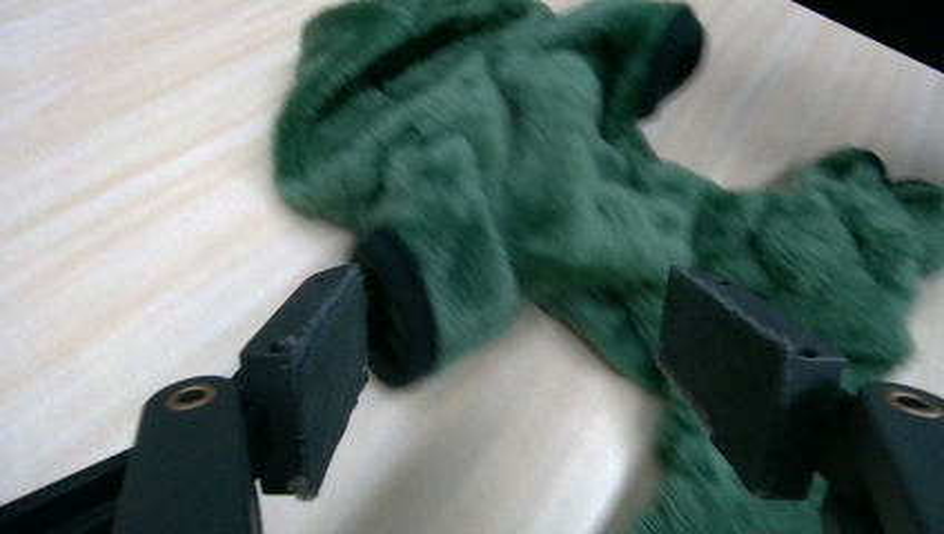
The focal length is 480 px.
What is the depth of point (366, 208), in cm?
17.3
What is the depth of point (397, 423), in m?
0.150
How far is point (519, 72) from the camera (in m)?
0.175
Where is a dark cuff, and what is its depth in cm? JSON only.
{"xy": [401, 323], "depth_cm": 14.3}
